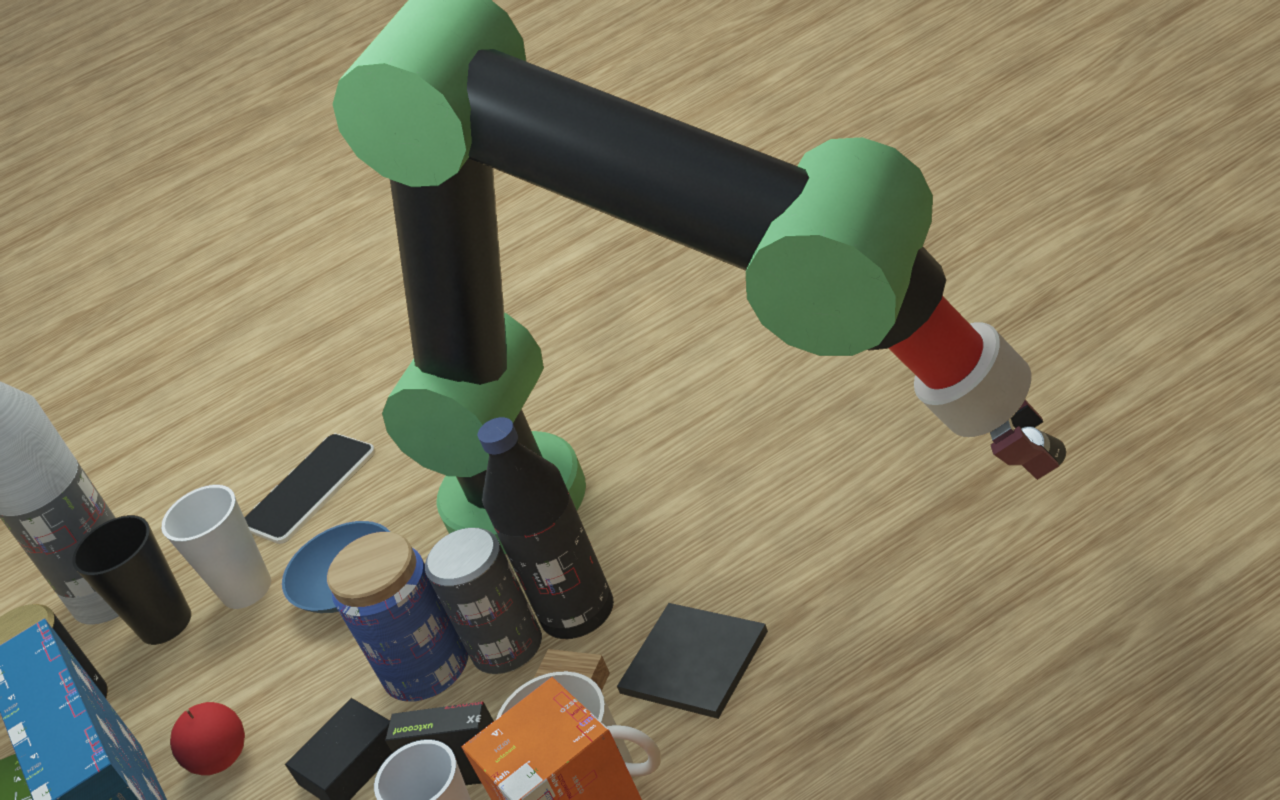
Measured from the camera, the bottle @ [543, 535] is 1.32 meters away.
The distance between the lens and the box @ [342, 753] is 1.33 meters.
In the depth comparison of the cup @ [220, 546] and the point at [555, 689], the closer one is the point at [555, 689].
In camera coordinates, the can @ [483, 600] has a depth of 1.33 meters.
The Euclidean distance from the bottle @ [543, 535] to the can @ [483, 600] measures 0.07 meters.
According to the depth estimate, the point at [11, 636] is 1.44 meters from the camera.
